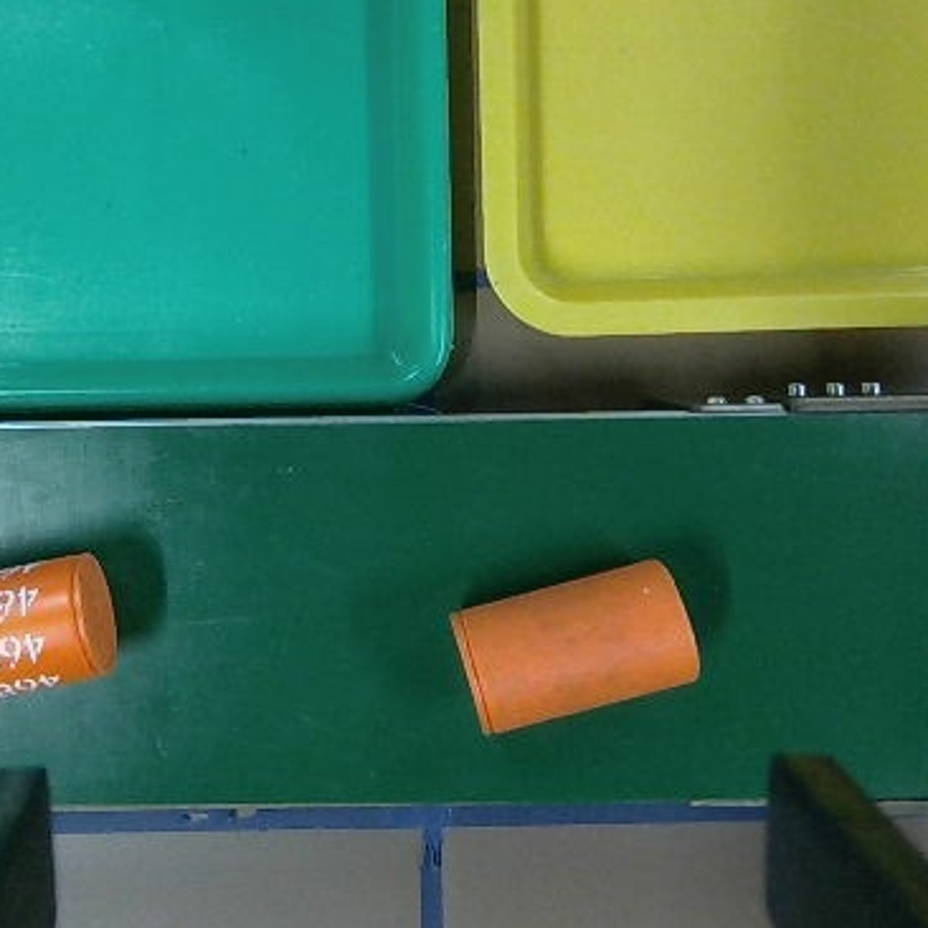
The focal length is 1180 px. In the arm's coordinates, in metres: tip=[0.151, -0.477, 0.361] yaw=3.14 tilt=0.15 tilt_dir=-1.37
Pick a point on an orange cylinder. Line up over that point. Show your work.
Orange cylinder: at (13, 630)
Going straight down, the gripper lands at: (373, 538)
Error right in the image ≈ -0.134 m
Error up in the image ≈ -0.028 m
Image right, in the arm's axes = (cos(yaw), sin(yaw)) = (cos(3.14), sin(3.14)) = (-1.000, 0.002)
Image up, in the arm's axes = (-sin(yaw), cos(yaw)) = (-0.002, -1.000)
Move = error right · image right + error up · image up = -0.134 · (-1.000, 0.002) + (-0.028) · (-0.002, -1.000) = (0.134, 0.028) m
Target = tip + move = (0.151, -0.477) + (0.134, 0.028) = (0.285, -0.449) m
Length of the move = √(0.134² + 0.028²) = 0.137 m
Lined up before the move (within 0.02 m)? 0.137 ≥ 0.02, so no
